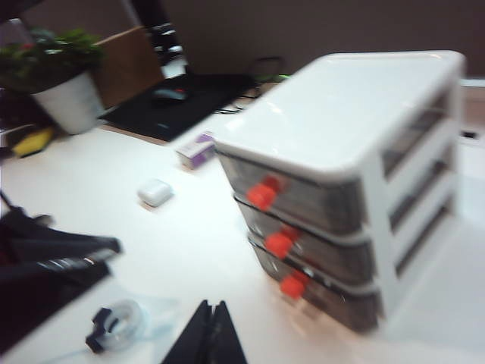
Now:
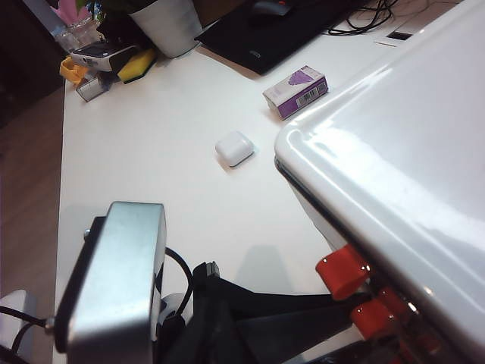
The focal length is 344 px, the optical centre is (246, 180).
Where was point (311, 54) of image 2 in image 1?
[209, 126]
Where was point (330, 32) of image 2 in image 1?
[220, 112]
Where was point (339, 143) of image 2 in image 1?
[254, 130]
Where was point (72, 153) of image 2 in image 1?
out of view
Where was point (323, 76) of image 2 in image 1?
hidden
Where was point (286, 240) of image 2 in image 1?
[210, 245]
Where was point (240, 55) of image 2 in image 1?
[148, 128]
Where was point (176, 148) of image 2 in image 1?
[93, 201]
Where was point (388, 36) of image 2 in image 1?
hidden
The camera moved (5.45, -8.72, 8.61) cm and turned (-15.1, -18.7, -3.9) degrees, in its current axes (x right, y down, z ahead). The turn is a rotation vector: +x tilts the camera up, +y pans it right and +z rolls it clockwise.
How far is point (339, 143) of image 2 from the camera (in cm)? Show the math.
Same point in image 1: (254, 130)
Lens distortion: small
Without the rotation = (254, 130) rotated by (15.1, 18.7, 3.9) degrees = (385, 28)
Parallax in y = 28 - 143 = -115 px
Pixels from centre = 28 - 180 = -152 px
Depth = (focal length * move down - pixels from centre * move ahead) / parallax = (344 * (-8.72) - (-152) * 8.61) / (-115) = (-2999.68 - (-1308.72)) / (-115) = -1690.96 / (-115) = 14.7 cm
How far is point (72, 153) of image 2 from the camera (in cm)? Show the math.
Same point in image 1: out of view, so can't triangulate
Estimated depth: about 73.0 cm
